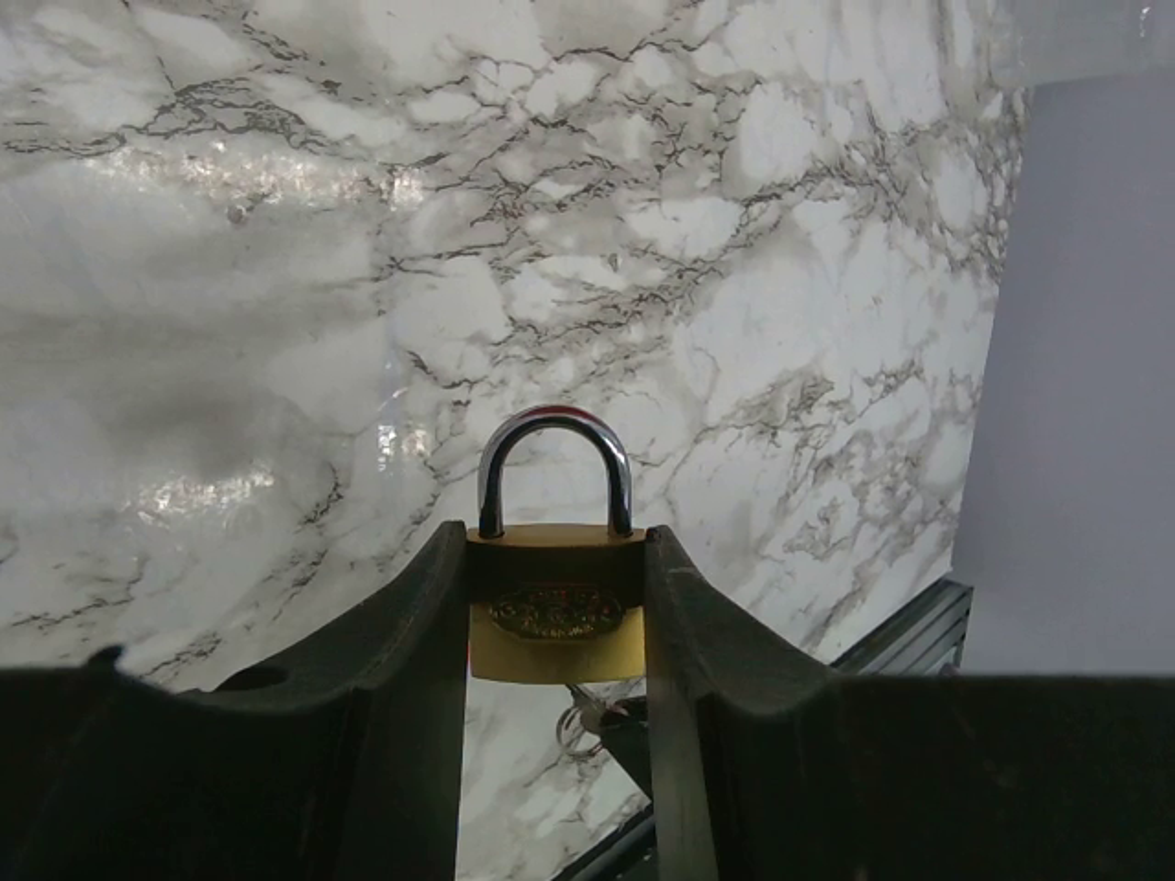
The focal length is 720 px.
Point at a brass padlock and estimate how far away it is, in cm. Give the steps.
Location: (557, 595)
Edge pixels: (555, 406), (555, 683)
Apparent size = 683 − 406 = 277 px
Physical size ≈ 5.7 cm
Distance = focal length × physical size ÷ apparent size = 720 × 5.7 ÷ 277 = 14.8 cm
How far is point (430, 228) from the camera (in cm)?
21.4
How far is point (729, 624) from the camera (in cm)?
9.1
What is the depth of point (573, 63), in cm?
23.9
